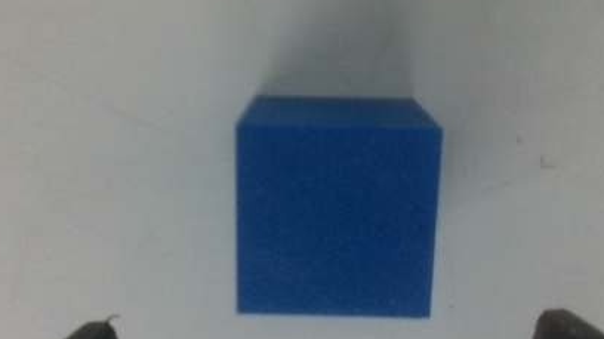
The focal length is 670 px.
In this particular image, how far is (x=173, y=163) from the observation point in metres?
0.210

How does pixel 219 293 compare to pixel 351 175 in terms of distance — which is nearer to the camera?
pixel 351 175

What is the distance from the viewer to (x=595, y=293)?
219 mm

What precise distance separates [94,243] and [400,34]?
11.6 centimetres

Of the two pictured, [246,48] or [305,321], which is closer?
[246,48]

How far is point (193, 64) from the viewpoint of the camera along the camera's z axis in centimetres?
20.3

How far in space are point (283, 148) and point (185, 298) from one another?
0.086 meters

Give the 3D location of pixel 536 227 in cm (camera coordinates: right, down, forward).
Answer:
(7.5, 1.8, 21.4)

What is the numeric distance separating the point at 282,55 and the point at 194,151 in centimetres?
4.0

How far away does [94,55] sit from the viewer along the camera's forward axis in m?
0.202

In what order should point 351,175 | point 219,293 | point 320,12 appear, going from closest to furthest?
point 351,175 → point 320,12 → point 219,293

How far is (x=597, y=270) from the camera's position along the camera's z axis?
0.711ft

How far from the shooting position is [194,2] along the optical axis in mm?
198

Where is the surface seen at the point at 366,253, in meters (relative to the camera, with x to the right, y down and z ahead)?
(0.016, 0.020, 0.161)

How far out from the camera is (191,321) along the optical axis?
0.223 metres

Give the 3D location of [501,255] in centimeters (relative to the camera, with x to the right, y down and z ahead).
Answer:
(6.4, 2.8, 21.7)

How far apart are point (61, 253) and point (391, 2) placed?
130 mm

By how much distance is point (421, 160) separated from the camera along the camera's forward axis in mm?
160

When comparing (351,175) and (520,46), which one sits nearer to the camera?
(351,175)

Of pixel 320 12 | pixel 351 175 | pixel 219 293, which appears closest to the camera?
pixel 351 175

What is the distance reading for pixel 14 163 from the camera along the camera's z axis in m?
0.210

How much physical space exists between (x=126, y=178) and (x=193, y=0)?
58 millimetres
